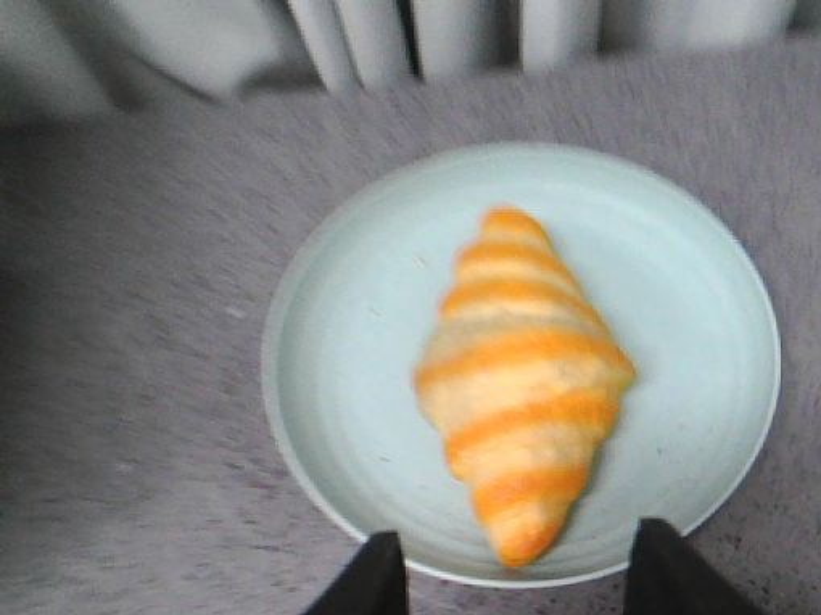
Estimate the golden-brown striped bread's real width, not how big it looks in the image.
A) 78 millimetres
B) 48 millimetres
A) 78 millimetres

